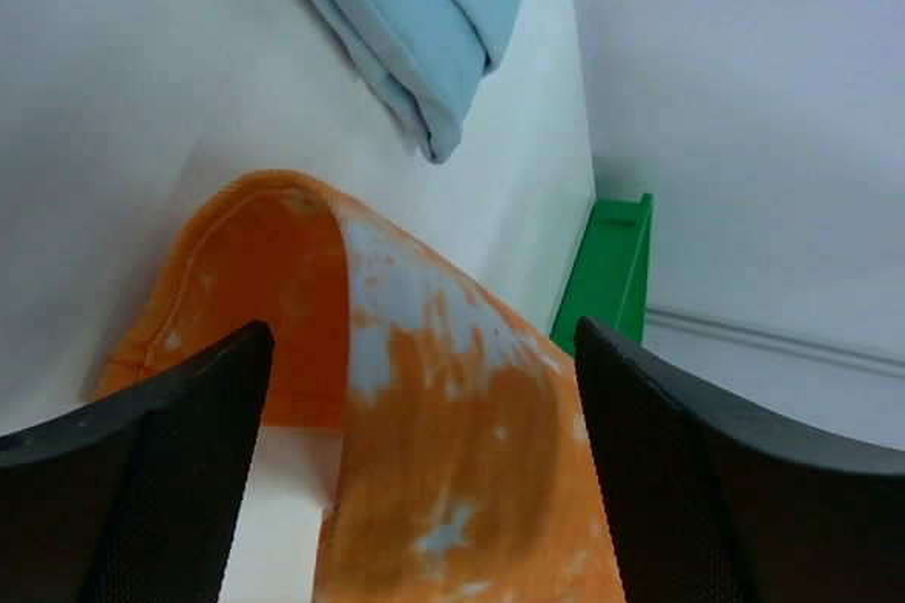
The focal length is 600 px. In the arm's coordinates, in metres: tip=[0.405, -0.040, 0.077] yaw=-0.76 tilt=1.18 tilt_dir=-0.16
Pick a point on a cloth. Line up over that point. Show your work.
Cloth: at (467, 516)
Where the gripper would land: (415, 331)
Error right in the picture ≈ -0.030 m, after correcting for the viewing angle (in raw pixels, the point is right of the landing spot)
Error up in the picture ≈ -0.023 m
Picture right, in the arm's axes = (cos(yaw), sin(yaw)) = (cos(-0.76), sin(-0.76)) = (0.725, -0.689)
Picture up, in the arm's axes = (-sin(yaw), cos(yaw)) = (0.689, 0.725)
Move = error right · picture right + error up · picture up = -0.030 · (0.725, -0.689) + (-0.023) · (0.689, 0.725) = (-0.038, 0.004) m
Goal = tip + move = (0.405, -0.040) + (-0.038, 0.004) = (0.367, -0.036) m
Distance to move = √((-0.038)² + 0.004²) = 0.038 m
Lined up before the move (within 0.02 m)? 0.038 ≥ 0.02, so no
